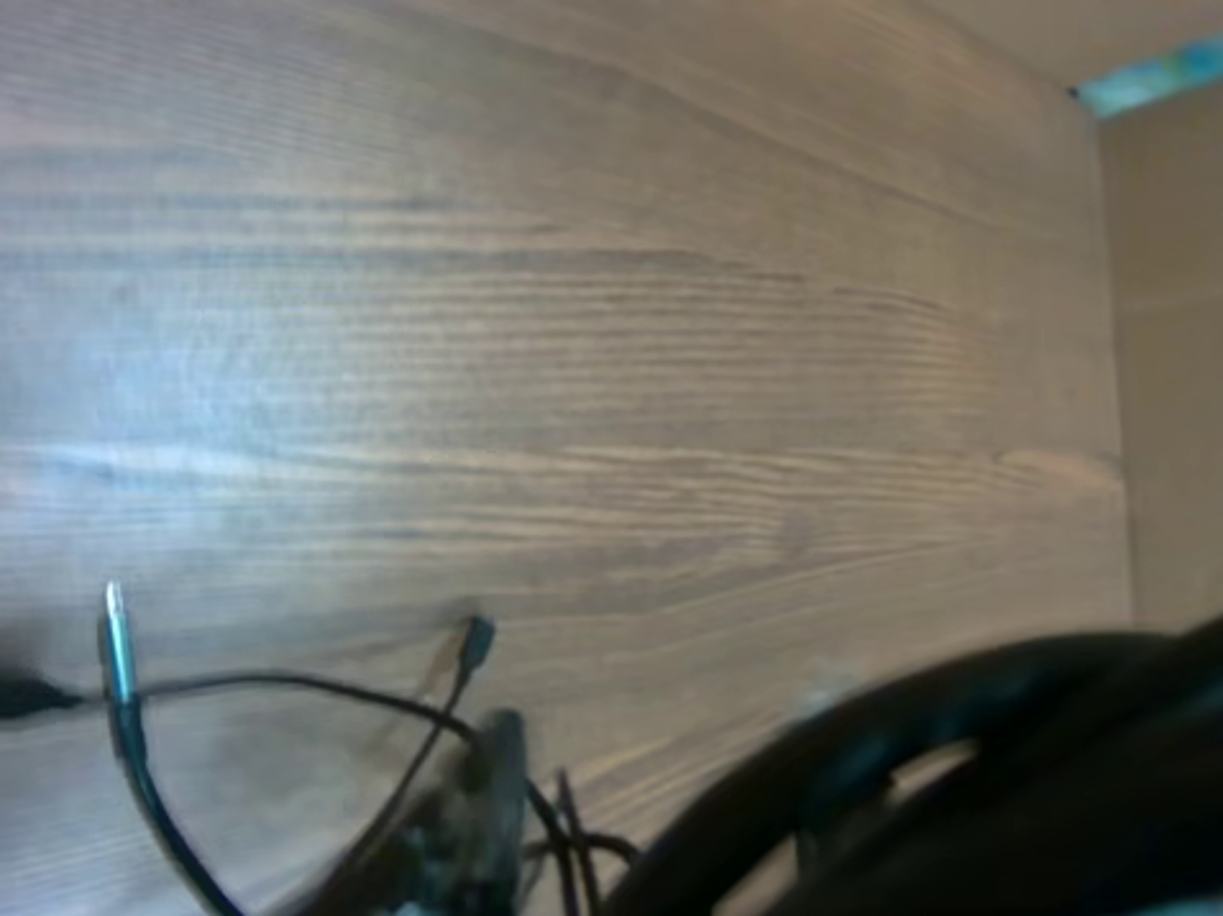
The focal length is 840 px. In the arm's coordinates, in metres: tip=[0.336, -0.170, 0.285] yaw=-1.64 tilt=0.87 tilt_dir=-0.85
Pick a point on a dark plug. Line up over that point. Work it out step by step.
Dark plug: at (1, 692)
Spot straight below the gripper: (174, 612)
Error right in the image: about -0.050 m
Error up in the image: about -0.026 m
Image right, in the arm's axes = (cos(yaw), sin(yaw)) = (cos(-1.64), sin(-1.64)) = (-0.069, -0.998)
Image up, in the arm's axes = (-sin(yaw), cos(yaw)) = (0.998, -0.069)
Move = error right * image right + error up * image up = -0.050 * (-0.069, -0.998) + (-0.026) * (0.998, -0.069) = (-0.022, 0.052) m
Goal = tip + move = (0.336, -0.170) + (-0.022, 0.052) = (0.314, -0.118) m
Length of the move = sqrt((-0.022)^2 + 0.052^2) = 0.056 m
Lined up to begin with (within 0.02 m)? 0.056 >= 0.02, so no
